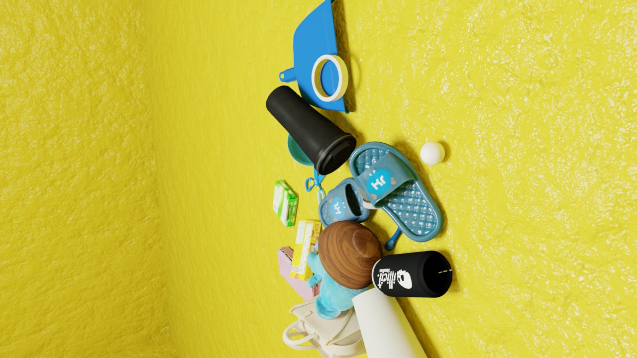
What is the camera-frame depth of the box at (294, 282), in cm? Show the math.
Edges: (277, 249), (314, 296)
Real size across the line of sight ~ 16.4 cm
Size in the image = sqrt((314 - 277)**2 + (296 - 249)**2) = 60 px
Focal length ~ 460 px
Depth = focal length * real size / size in the image = 460 * 16.4 / 60 = 125.7 cm
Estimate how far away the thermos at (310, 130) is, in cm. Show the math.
Edges: (272, 91), (344, 162)
Real size across the line of sight ~ 22.0 cm
Size in the image = sqrt((344 - 272)**2 + (162 - 91)**2) = 101 px
Depth = focal length * real size / size in the image = 460 * 22.0 / 101 = 100.2 cm
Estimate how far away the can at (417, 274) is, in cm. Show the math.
Edges: (371, 274), (452, 274)
Real size across the line of sight ~ 14.8 cm
Size in the image = 452 - 371 = 81 px
Depth = focal length * real size / size in the image = 460 * 14.8 / 81 = 84.0 cm
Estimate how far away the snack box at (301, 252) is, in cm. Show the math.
Edges: (310, 220), (300, 280)
Real size across the line of sight ~ 15.5 cm
Size in the image = sqrt((310 - 300)**2 + (280 - 220)**2) = 61 px
Depth = focal length * real size / size in the image = 460 * 15.5 / 61 = 116.9 cm
